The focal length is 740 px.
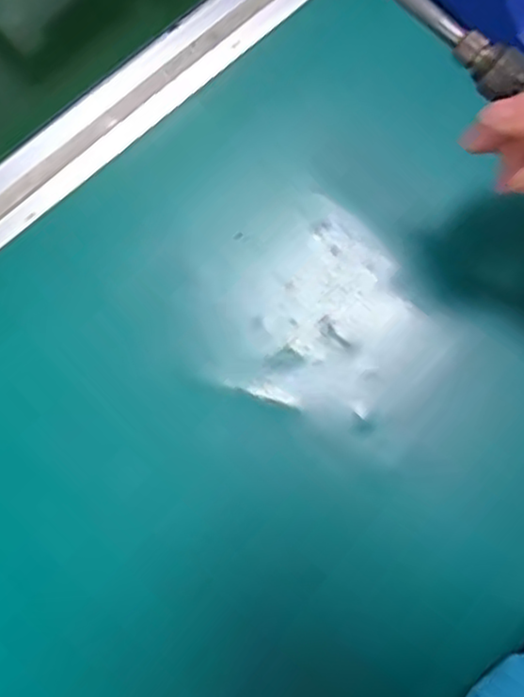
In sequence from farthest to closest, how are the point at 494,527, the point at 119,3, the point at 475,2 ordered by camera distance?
the point at 494,527
the point at 119,3
the point at 475,2

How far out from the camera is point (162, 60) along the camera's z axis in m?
0.390

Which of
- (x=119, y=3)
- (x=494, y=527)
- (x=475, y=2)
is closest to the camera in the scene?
(x=475, y=2)

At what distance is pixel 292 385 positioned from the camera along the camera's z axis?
53.5cm

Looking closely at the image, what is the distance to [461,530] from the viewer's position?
0.512 meters

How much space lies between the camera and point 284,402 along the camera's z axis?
54.1 cm

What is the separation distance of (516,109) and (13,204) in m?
0.253

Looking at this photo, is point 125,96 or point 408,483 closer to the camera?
point 125,96

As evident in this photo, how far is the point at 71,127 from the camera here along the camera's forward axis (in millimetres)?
387

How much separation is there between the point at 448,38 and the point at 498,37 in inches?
5.19

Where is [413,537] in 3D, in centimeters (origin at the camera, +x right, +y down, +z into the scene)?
(10.7, 13.3, 53.1)

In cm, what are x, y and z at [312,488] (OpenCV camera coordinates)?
(3.8, 10.3, 55.3)

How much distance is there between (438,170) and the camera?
1.312 feet

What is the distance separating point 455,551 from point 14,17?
441mm

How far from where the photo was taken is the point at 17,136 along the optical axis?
388 mm

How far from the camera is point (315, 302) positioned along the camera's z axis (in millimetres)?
504

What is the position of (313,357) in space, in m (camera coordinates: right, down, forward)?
(0.036, 0.006, 0.520)

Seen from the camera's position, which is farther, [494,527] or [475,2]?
[494,527]

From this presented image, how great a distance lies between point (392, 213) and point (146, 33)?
0.177 meters

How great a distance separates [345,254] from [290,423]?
0.138m

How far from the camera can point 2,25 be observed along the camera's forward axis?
1.325ft

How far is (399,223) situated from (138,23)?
190 mm
